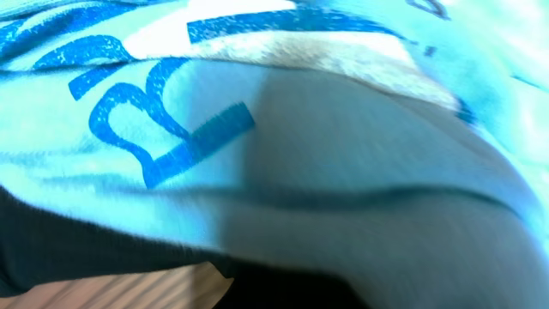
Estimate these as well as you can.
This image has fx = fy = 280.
* **the spot at <293, 245> camera range (centimeters):** 10.1
* **Distance (the spot at <159, 287>, the spot at <299, 270>) (centimeters):** 5.5
* **the spot at <117, 284> distance from lens (centimeters):** 10.7
* **estimated depth of the spot at <253, 257> (centimeters):** 10.3
* **the spot at <253, 257>–the spot at <34, 270> distance (centimeters):** 8.5
